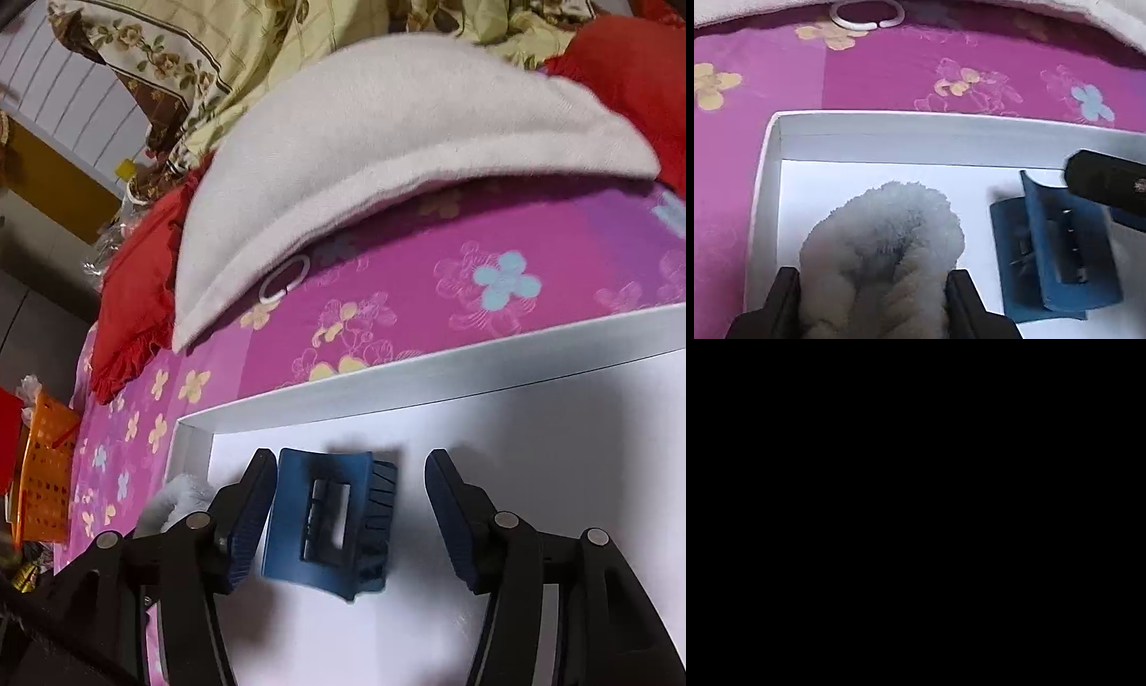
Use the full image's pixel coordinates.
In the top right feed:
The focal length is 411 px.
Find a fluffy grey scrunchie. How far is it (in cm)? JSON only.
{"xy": [880, 281], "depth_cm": 12.2}
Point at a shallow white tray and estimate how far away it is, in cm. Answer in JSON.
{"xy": [930, 131], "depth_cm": 18.8}
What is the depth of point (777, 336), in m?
0.087
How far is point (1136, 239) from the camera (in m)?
0.205
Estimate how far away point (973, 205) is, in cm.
19.9
